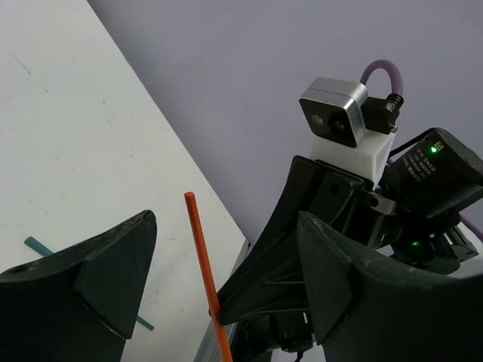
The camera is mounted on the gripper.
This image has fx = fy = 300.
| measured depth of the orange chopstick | 200 mm. |
